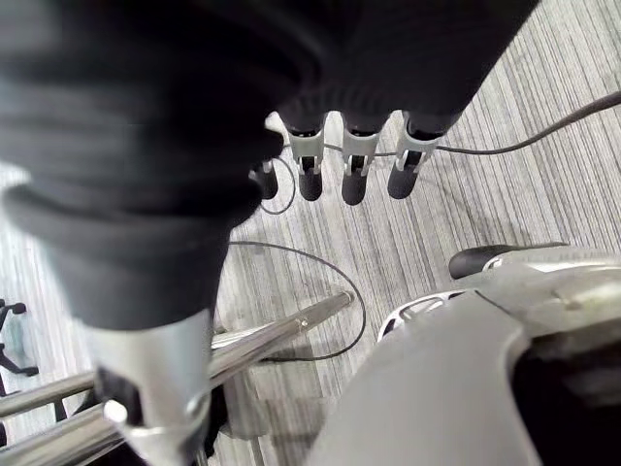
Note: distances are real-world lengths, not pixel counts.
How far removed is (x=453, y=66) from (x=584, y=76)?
600 millimetres

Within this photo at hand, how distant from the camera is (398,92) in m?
0.079

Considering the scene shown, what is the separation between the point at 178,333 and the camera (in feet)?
0.219

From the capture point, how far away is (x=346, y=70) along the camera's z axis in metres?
0.068

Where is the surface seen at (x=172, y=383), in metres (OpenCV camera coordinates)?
(-0.031, 0.033, 0.072)

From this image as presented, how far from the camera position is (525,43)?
487mm

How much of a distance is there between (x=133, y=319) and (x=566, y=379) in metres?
0.158

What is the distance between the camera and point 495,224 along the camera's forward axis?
0.522 m

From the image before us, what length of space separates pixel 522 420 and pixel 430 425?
76 mm

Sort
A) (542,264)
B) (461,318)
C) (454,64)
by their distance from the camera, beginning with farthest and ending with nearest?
1. (542,264)
2. (461,318)
3. (454,64)

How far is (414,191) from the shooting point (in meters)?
0.585

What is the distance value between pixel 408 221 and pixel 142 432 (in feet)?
1.916

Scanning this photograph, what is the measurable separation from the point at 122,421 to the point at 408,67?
109 millimetres

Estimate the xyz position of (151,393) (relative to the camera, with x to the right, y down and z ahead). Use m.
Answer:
(-0.036, 0.035, 0.071)

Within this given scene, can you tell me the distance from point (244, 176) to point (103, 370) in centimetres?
5.5

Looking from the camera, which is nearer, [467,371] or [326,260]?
[467,371]

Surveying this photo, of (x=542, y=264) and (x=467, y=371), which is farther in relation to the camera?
(x=542, y=264)

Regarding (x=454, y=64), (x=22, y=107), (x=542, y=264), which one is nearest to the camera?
(x=22, y=107)

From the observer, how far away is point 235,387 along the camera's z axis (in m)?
0.787

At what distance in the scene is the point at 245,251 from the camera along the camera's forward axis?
77.7 cm

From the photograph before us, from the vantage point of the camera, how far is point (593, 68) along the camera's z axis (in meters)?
0.446

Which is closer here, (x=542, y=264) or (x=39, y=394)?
(x=542, y=264)

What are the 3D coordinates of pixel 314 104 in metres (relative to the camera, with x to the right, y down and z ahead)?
(0.004, -0.040, 0.083)
